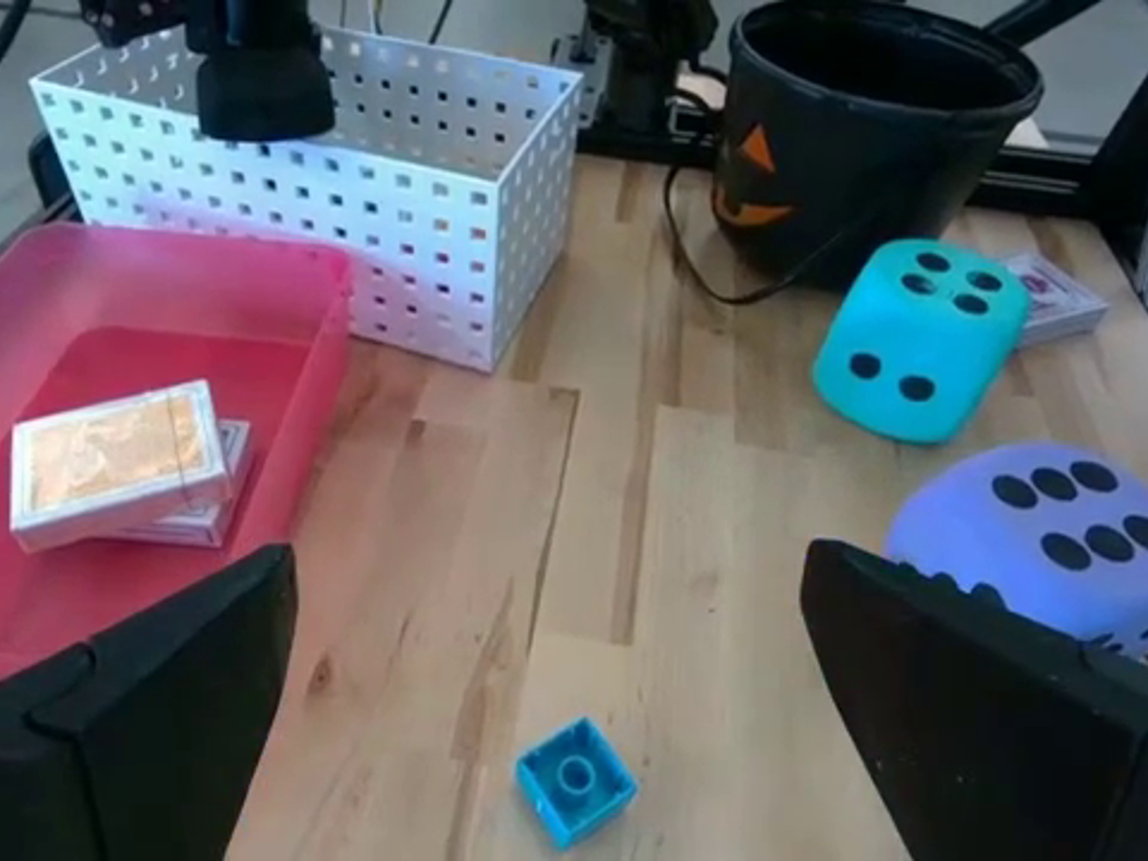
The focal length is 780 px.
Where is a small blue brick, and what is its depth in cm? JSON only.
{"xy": [575, 778], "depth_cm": 28.5}
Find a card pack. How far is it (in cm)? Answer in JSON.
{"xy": [120, 467], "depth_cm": 34.7}
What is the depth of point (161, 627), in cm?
7.8
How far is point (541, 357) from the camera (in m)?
0.465
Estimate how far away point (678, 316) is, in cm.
49.5
